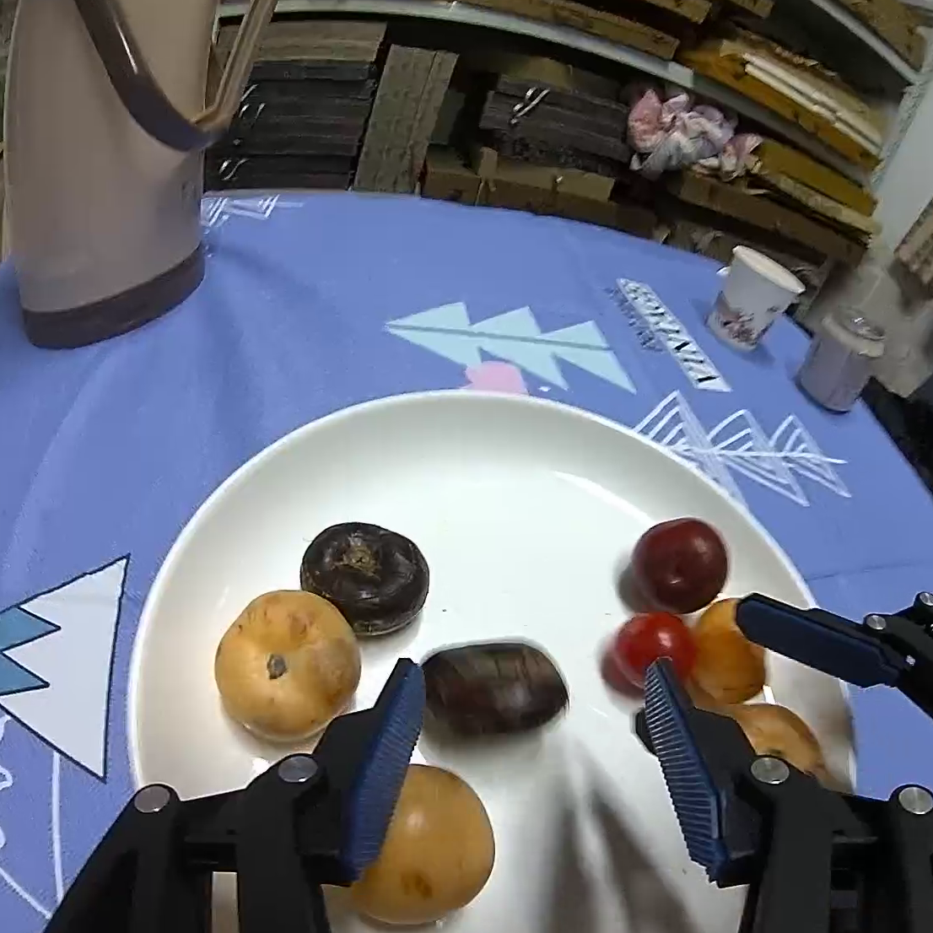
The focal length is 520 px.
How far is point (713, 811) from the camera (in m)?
0.070
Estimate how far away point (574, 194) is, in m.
1.098
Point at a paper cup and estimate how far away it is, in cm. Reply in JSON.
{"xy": [754, 306], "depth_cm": 40.2}
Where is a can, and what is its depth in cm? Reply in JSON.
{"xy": [838, 374], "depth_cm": 39.1}
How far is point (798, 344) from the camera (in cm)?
50.7
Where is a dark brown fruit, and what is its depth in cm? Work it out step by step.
Position in the image: (494, 687)
Opposite edges: (489, 642), (503, 737)
Apparent size = sqrt((503 - 489)**2 + (737 - 642)**2) = 96 px
Physical size ~ 2.6 cm
Distance from the camera = focal length * physical size / apparent size = 520 * 2.6 / 96 = 14.1 cm
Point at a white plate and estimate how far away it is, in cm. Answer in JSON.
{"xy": [501, 437], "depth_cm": 22.5}
